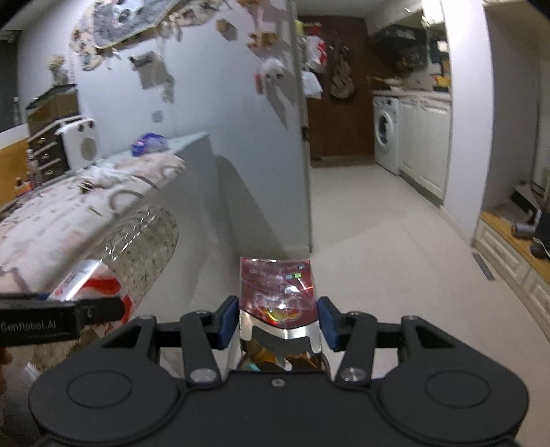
How much farther the spot at pixel [305, 50] is than the spot at pixel [379, 308] from the camera: 115.2 centimeters.
How much farther the spot at pixel [470, 143] is than the spot at pixel [466, 411] from the camera: 115.1 centimeters.
How much farther the spot at pixel [354, 80] is than the spot at pixel [283, 206] from the camera: 137.4 centimeters.
The distance of the spot at pixel [466, 411] from the spot at pixel [470, 143] is about 173.1 centimeters.
The range from the camera to the spot at pixel [375, 308] is 105.9 centimeters.
